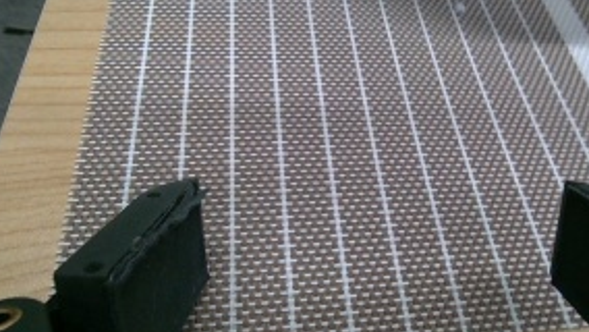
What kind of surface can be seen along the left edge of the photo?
A light wooden surface
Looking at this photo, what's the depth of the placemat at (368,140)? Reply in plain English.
Its depth is about 124 millimetres.
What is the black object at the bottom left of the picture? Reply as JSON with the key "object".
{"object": "gripper finger"}
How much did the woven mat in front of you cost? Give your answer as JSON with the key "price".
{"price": "can't tell from the photo"}
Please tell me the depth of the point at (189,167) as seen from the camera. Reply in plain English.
Close to 118 millimetres.
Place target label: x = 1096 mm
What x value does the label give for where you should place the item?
1096 mm
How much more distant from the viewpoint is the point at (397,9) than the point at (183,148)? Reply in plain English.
The point at (397,9) sits 33 millimetres further back.
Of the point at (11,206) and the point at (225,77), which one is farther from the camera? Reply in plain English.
That's the point at (225,77).
